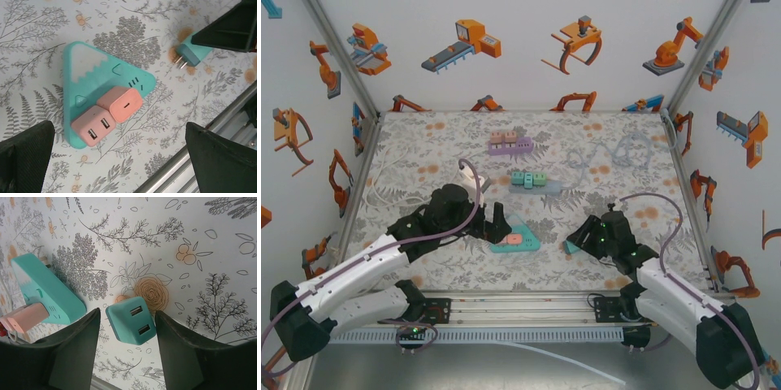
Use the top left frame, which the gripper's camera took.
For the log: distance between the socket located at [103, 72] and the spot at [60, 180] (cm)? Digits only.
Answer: 15.8
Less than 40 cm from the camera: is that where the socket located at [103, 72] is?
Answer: yes
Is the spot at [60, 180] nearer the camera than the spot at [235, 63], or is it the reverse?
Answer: spot at [60, 180]
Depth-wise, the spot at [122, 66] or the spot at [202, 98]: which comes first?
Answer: spot at [122, 66]
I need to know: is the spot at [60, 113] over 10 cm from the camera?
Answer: yes
